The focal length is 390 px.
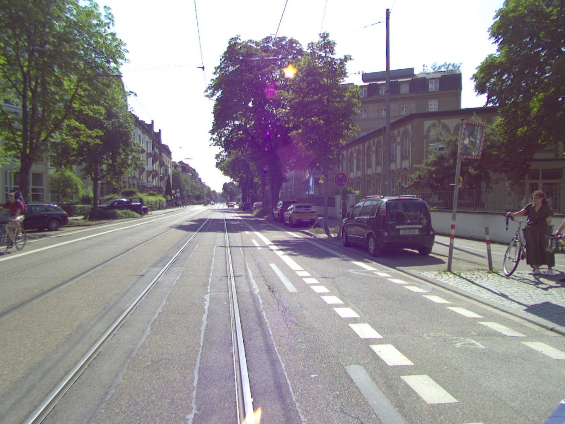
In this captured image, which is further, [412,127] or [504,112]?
[412,127]

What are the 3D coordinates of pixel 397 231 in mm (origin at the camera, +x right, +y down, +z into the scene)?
(3029, 497, 10595)

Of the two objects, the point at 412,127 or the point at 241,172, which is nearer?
the point at 412,127

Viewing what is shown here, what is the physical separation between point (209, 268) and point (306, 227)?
15.0m

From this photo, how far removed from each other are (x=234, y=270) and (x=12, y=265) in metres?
5.34

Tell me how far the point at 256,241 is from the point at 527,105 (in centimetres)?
1748

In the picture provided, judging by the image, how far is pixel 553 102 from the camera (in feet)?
66.6

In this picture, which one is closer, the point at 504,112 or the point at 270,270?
the point at 270,270

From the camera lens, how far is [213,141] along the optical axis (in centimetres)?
4215

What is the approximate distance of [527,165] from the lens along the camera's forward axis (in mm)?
26945

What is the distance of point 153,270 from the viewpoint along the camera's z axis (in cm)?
823

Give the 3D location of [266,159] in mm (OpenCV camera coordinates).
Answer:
(-1442, -4592, 35173)

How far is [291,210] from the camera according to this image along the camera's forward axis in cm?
2468

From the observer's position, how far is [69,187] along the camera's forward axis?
39482 millimetres

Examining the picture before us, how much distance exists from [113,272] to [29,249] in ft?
21.3

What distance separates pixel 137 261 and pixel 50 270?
1896 mm

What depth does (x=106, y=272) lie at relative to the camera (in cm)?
803

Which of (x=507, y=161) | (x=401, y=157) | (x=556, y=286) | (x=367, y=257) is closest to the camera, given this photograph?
(x=556, y=286)

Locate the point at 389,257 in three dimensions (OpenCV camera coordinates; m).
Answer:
(2.86, 1.18, 10.75)

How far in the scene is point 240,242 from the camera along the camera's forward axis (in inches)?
555

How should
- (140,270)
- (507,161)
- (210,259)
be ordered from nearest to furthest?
(140,270) < (210,259) < (507,161)

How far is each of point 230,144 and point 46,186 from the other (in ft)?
60.2

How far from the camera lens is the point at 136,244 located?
13408 mm
